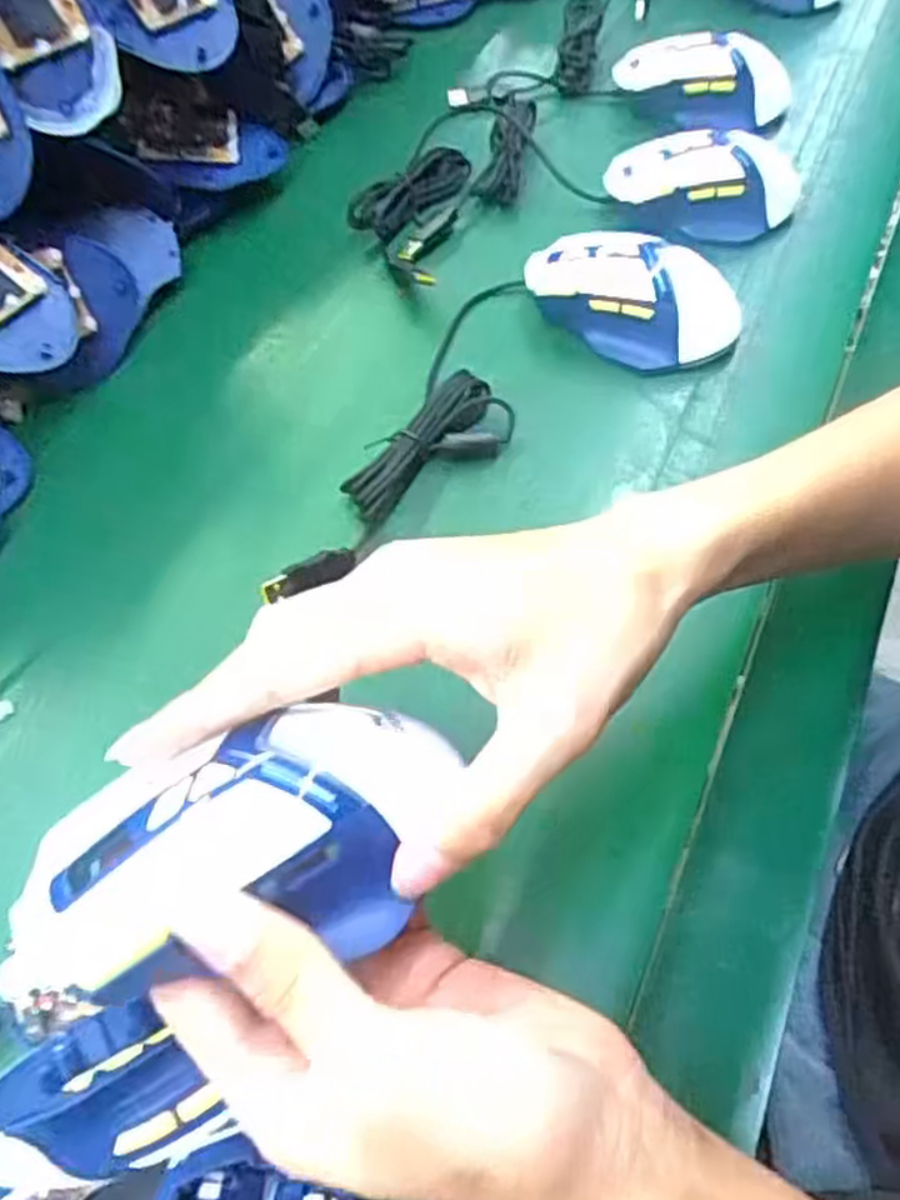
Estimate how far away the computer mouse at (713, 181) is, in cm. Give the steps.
Edge pixels: (603, 188), (802, 188)
True span ≈ 12.5 cm
Span in pixels = 802 - 603 = 199 px
Focal length ≈ 880 px
Distance from the camera = focal length * true span / span in pixels = 880 * 12.5 / 199 = 55.3 cm
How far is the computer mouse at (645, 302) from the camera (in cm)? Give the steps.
Edge pixels: (525, 261), (739, 337)
True span ≈ 12.7 cm
Span in pixels = sqrt((739 - 525)^2 + (337 - 261)^2) = 227 px
Distance from the camera = focal length * true span / span in pixels = 880 * 12.7 / 227 = 49.2 cm
